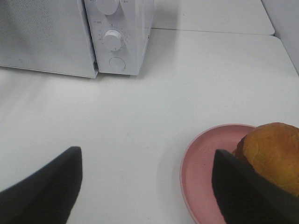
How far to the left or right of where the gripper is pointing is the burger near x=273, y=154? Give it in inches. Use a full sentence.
The lateral shift required before the jaws line up with the burger near x=273, y=154 is 5.2 in right.

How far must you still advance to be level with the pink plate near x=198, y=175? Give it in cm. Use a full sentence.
Measured along the approach axis, the fingertips are short of the pink plate near x=198, y=175 by 20.0 cm.

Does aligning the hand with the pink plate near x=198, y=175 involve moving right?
yep

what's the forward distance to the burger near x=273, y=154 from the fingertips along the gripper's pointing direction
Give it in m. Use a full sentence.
The burger near x=273, y=154 lies ahead of the gripper tips, along the gripper axis, by 0.123 m.

